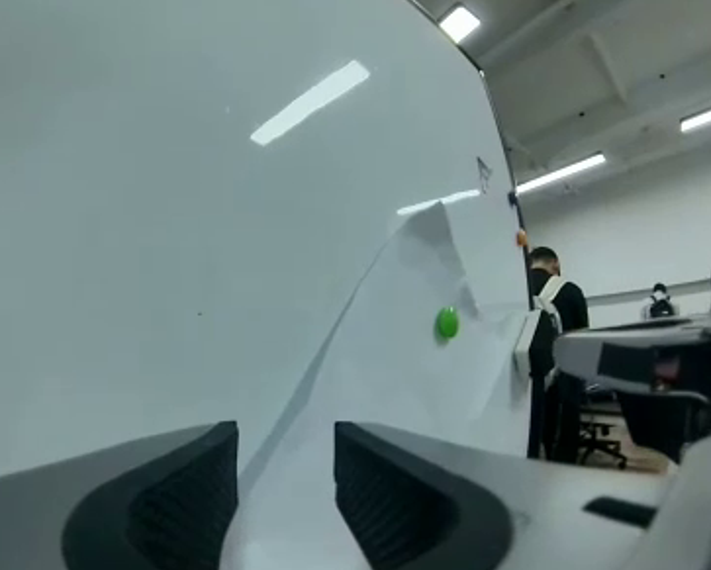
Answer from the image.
Checking the point at (136, 277) against the paper at pixel (400, 367), the farther from the camera turns out to be the paper at pixel (400, 367).
Measured from the camera, the point at (331, 500) is 6.7 inches away.
Between the point at (424, 212) and the point at (267, 441), the one that lies farther from the camera is the point at (424, 212).
In this image, the depth of the point at (34, 414) is roughly 2.8 inches.
In terms of distance to the camera, between the point at (337, 285) and the point at (467, 102) the larger belongs to the point at (467, 102).
Going straight from the point at (424, 212) to the paper at pixel (400, 367) covers 5.2 inches.
The estimated distance from the point at (267, 441) to the point at (337, 285) is 4.1 inches.
